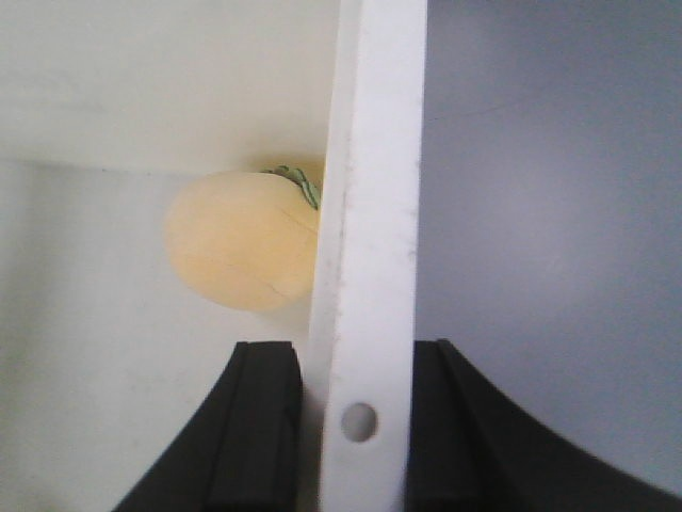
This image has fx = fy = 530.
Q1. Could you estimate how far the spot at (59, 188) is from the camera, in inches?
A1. 13.9 in

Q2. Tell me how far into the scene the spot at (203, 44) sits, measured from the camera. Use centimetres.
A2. 22.0 cm

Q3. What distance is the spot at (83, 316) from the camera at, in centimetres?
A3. 33.4 cm

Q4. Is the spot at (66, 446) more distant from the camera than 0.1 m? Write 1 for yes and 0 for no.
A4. 1

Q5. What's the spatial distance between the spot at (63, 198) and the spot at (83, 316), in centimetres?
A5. 8.0 cm

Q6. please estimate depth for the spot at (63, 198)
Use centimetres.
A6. 35.1 cm

